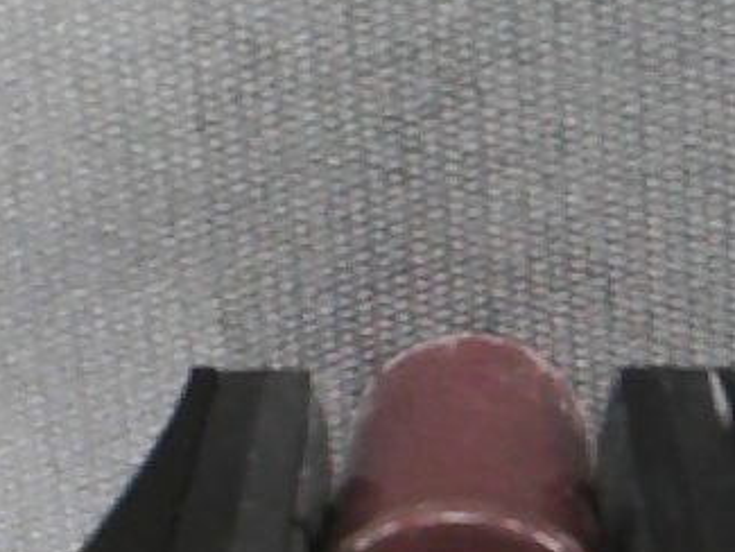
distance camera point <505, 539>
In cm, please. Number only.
9.3

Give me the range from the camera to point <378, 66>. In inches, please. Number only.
5.1

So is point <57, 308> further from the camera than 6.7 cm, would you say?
yes

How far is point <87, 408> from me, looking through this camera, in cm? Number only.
14.6

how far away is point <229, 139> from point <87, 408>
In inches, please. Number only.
1.5

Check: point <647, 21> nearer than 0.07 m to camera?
no

